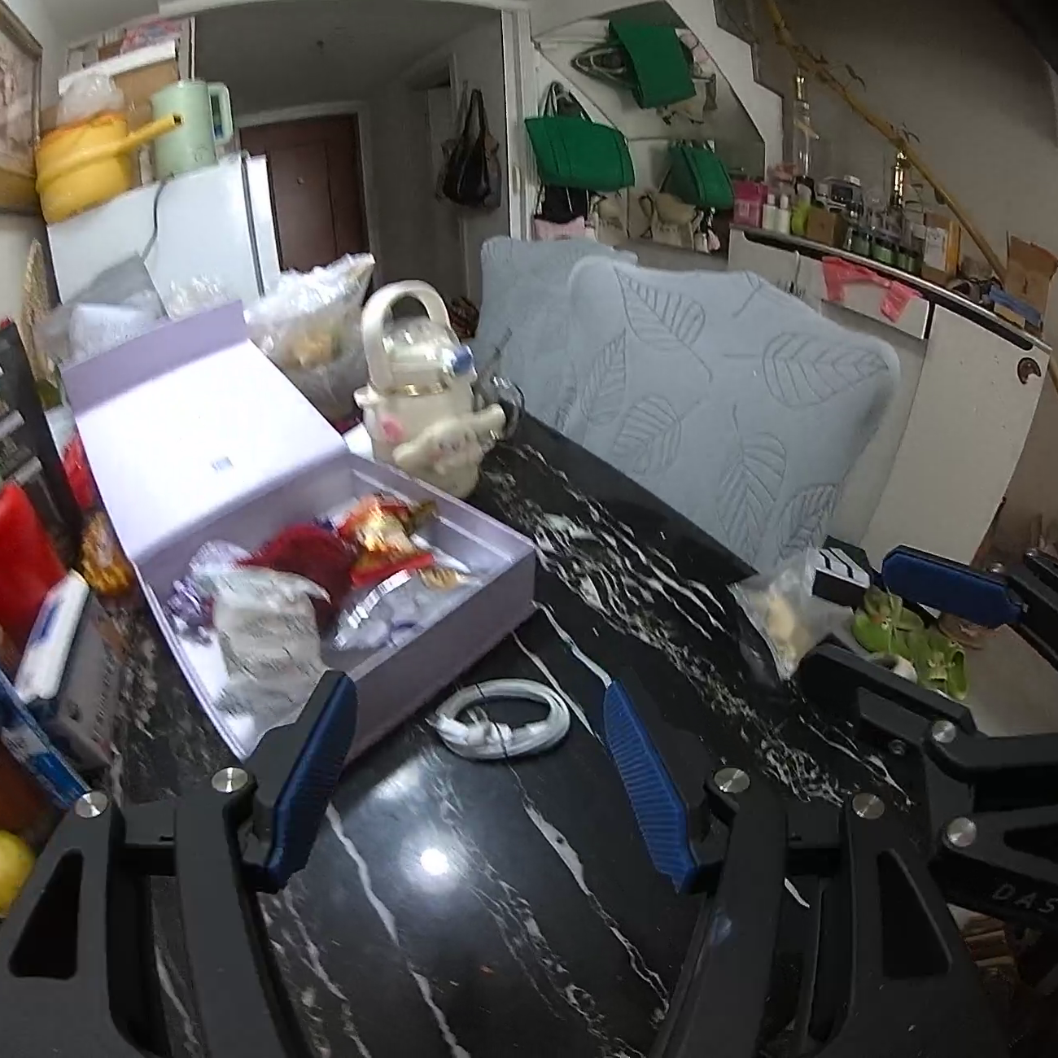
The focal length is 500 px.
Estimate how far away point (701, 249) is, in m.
2.012
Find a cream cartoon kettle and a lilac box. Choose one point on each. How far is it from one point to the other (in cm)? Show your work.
Cream cartoon kettle: pixel (435, 417), depth ≈ 38.8 cm
Lilac box: pixel (203, 446), depth ≈ 40.2 cm
Difference in the image plane ≈ 21.6 cm
Depth difference = 40.2 − 38.8 = 1.4 cm
Distance = √(difference in the image plane² + depth difference²) = √(21.6² + 1.4²) = 21.6 cm
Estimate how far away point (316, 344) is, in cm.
54.8
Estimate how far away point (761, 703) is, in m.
0.277
